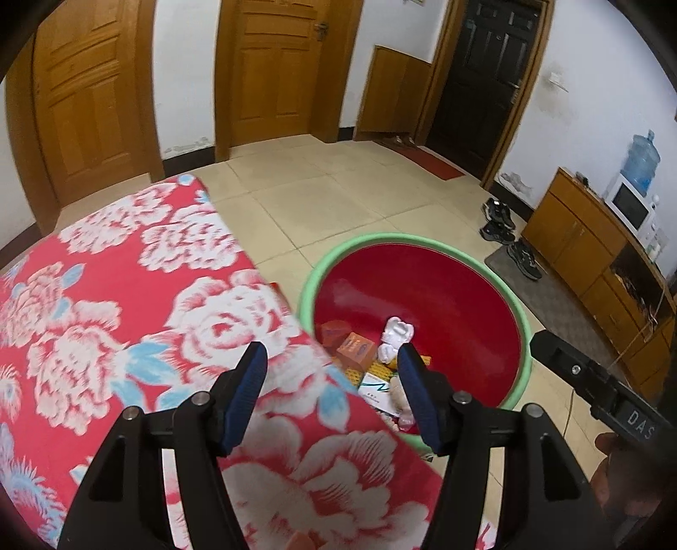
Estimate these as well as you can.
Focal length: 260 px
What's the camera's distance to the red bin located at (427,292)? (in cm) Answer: 35.9 centimetres
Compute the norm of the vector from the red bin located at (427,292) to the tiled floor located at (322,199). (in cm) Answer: 105.6 centimetres
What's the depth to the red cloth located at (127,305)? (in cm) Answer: 16.2 centimetres
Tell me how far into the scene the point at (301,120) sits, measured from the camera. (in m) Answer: 1.840 metres
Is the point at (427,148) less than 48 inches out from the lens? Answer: no
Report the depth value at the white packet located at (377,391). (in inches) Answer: 15.2 inches
